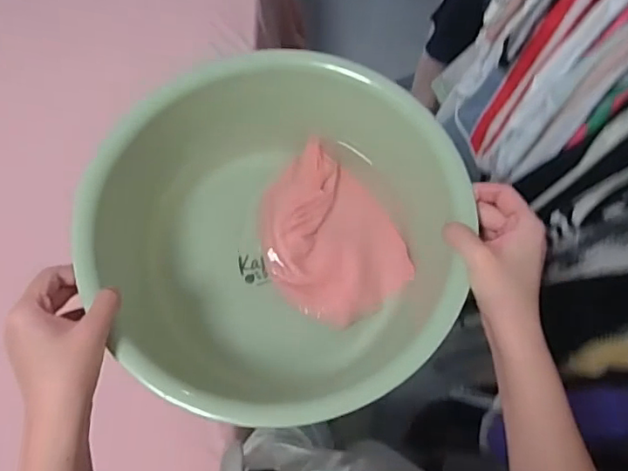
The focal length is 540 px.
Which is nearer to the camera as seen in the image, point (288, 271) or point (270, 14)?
point (288, 271)

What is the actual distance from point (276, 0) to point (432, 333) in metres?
1.115

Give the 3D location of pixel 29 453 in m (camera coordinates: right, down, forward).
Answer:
(-0.183, 0.140, 0.349)

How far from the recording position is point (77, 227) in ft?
1.375

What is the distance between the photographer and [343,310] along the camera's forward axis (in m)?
0.494

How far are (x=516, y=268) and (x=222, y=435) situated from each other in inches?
22.38

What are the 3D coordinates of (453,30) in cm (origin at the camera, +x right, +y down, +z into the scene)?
(24.6, -36.2, 95.9)

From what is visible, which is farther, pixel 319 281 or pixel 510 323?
pixel 319 281

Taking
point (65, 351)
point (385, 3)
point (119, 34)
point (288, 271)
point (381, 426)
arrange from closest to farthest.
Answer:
1. point (65, 351)
2. point (288, 271)
3. point (119, 34)
4. point (381, 426)
5. point (385, 3)

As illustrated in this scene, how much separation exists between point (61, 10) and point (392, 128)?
882mm

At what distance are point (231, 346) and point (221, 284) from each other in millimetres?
61

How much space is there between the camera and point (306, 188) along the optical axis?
21.01 inches

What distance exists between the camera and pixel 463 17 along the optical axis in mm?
921

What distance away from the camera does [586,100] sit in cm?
58.0

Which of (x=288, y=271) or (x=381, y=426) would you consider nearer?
(x=288, y=271)

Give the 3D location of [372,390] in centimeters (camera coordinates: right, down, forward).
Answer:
(4.2, 11.1, 38.8)

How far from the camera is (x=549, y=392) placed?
0.383 metres

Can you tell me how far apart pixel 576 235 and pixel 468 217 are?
0.232 m

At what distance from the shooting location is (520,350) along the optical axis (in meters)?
0.386

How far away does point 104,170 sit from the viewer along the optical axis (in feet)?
1.448

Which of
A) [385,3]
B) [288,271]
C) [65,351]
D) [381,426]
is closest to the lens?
[65,351]

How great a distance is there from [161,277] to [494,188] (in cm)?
30.3

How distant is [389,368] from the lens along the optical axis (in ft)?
1.302
